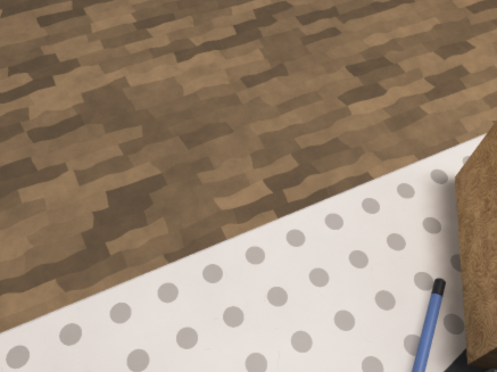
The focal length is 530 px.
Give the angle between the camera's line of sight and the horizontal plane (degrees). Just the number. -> 58
